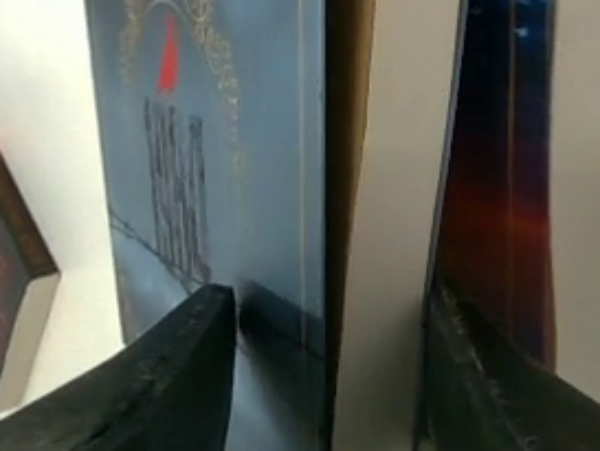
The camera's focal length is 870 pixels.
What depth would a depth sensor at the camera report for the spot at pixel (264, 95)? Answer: 134 mm
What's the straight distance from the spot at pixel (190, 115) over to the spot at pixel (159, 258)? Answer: 47 mm
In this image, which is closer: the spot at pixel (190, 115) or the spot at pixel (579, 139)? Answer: the spot at pixel (579, 139)
